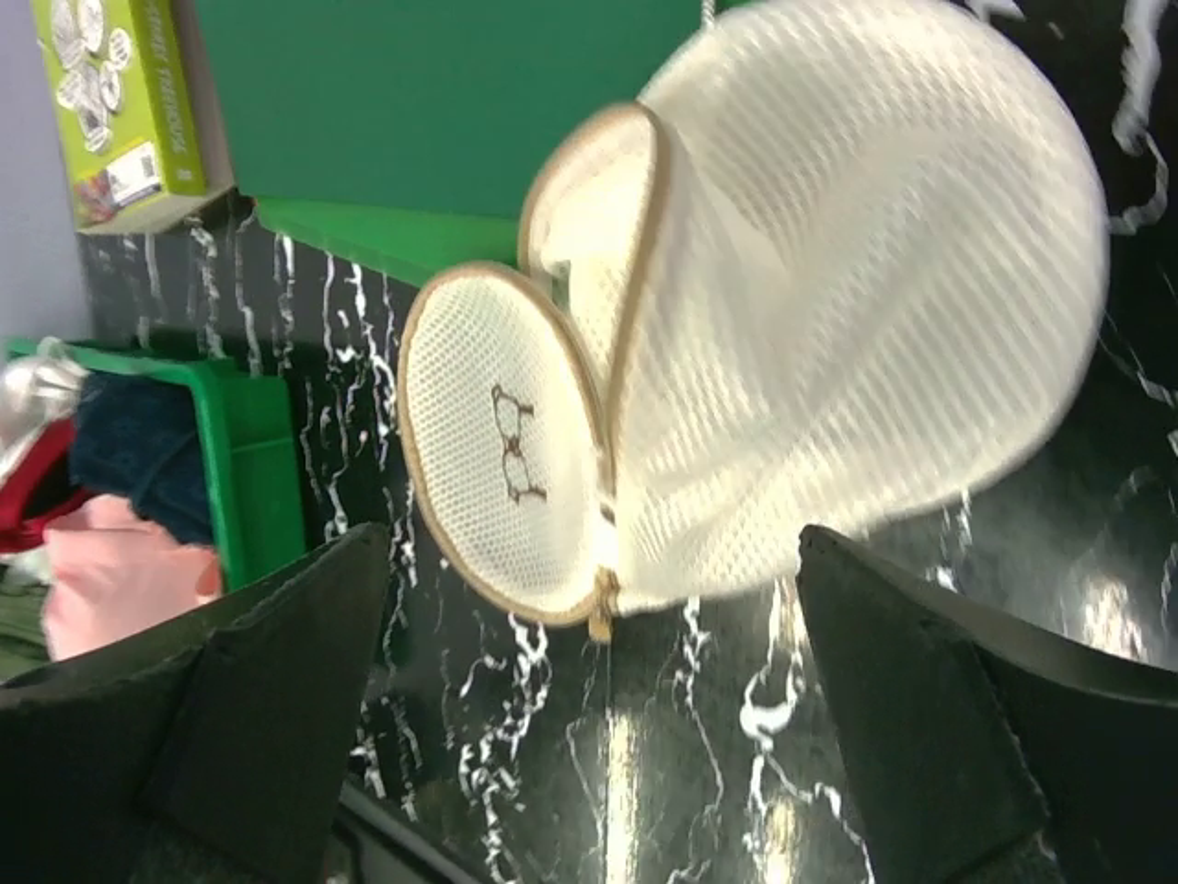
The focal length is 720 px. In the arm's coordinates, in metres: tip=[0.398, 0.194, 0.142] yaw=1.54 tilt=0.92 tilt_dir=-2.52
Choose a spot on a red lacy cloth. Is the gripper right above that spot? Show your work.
Red lacy cloth: at (39, 496)
Spot straight below the gripper: (740, 483)
Offset right in the image: about -0.437 m
Offset up in the image: about -0.058 m
Image right, in the arm's axes = (cos(yaw), sin(yaw)) = (cos(1.54), sin(1.54)) = (0.031, 1.000)
Image up, in the arm's axes = (-sin(yaw), cos(yaw)) = (-1.000, 0.031)
Move = offset right * image right + offset up * image up = -0.437 * (0.031, 1.000) + (-0.058) * (-1.000, 0.031) = (0.044, -0.439) m
New position = tip + move = (0.398, 0.194) + (0.044, -0.439) = (0.442, -0.245) m
Distance to move = sqrt(0.044^2 + (-0.439)^2) = 0.441 m
Lined up (within 0.02 m)? 0.441 >= 0.02, so no
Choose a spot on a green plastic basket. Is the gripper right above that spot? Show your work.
Green plastic basket: at (243, 413)
Spot straight below the gripper: (740, 483)
Offset right in the image: about -0.337 m
Offset up in the image: about -0.009 m, after correcting for the viewing angle (in raw pixels, the point is above the landing spot)
Image right, in the arm's axes = (cos(yaw), sin(yaw)) = (cos(1.54), sin(1.54)) = (0.031, 1.000)
Image up, in the arm's axes = (-sin(yaw), cos(yaw)) = (-1.000, 0.031)
Move = offset right * image right + offset up * image up = -0.337 * (0.031, 1.000) + (-0.009) * (-1.000, 0.031) = (-0.001, -0.337) m
New position = tip + move = (0.398, 0.194) + (-0.001, -0.337) = (0.397, -0.143) m
Distance to move = sqrt((-0.001)^2 + (-0.337)^2) = 0.337 m
Lined up (within 0.02 m)? 0.337 >= 0.02, so no
